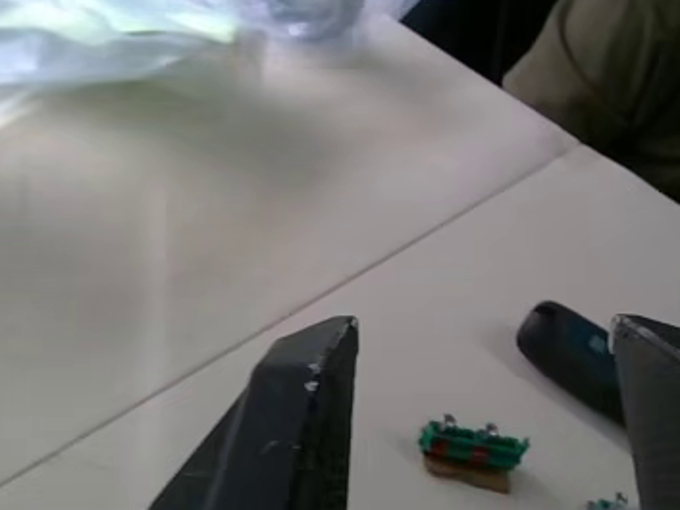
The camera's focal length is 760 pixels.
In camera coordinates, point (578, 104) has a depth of 780 millimetres.
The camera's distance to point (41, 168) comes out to 419 millimetres.
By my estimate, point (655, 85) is 776 millimetres from the camera.
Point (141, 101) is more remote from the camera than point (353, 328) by 397 millimetres.
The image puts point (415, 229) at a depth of 459 millimetres.
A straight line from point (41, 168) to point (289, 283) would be 149 millimetres long.
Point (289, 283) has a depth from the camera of 389 millimetres.
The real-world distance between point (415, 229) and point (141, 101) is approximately 191 millimetres.
